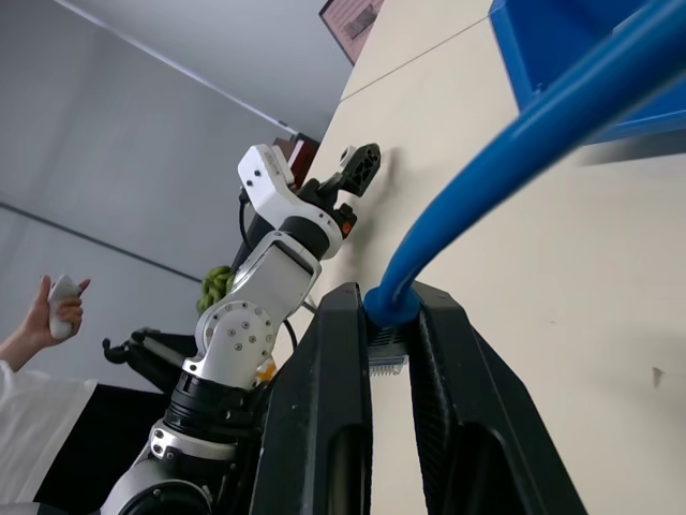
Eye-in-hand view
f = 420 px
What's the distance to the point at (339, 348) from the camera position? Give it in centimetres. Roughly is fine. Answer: 7 centimetres
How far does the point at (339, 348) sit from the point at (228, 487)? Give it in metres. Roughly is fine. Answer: 0.27 metres
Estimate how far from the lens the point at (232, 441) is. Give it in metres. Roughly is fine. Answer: 0.29 metres
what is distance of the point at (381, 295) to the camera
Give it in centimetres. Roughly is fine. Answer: 8 centimetres
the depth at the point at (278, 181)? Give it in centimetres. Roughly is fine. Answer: 38 centimetres
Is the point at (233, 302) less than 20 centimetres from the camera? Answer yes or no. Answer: no
